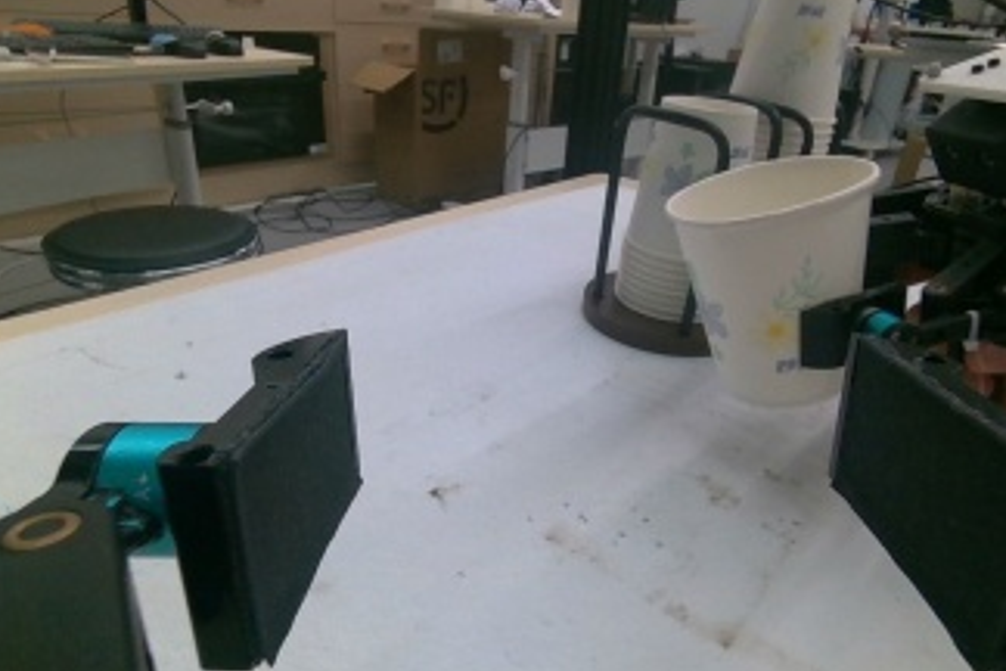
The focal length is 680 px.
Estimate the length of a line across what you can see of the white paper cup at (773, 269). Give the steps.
Real size ≈ 10.3 cm
Edge pixels: (773, 163), (773, 405)
Apparent size = 405 − 163 = 242 px
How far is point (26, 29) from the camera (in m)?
1.363
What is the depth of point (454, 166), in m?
2.788
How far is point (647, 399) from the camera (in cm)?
34.5
